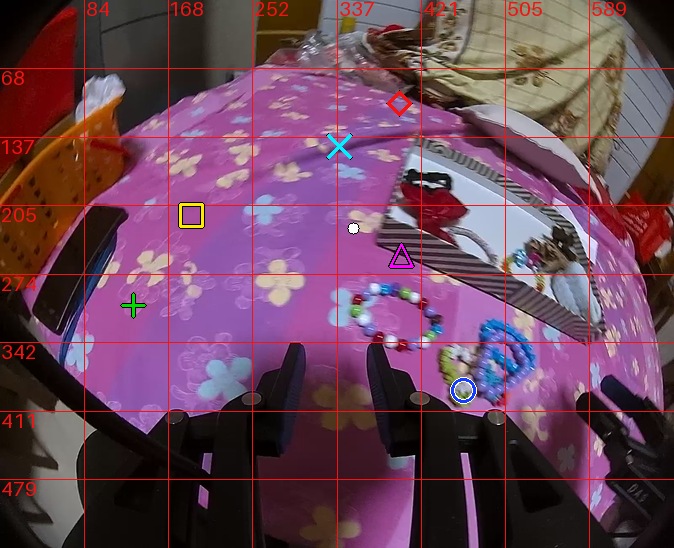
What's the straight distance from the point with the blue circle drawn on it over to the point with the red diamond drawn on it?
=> about 63.5 cm
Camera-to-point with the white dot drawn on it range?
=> about 25.3 cm
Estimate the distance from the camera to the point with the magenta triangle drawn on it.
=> about 24.4 cm
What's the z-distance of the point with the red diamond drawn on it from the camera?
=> about 51.9 cm
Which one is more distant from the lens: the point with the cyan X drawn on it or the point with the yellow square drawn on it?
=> the point with the cyan X drawn on it
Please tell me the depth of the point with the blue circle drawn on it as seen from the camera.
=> about 16.9 cm
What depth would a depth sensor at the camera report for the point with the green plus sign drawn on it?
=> about 17.2 cm
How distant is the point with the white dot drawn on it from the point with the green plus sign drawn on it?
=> about 22.0 cm
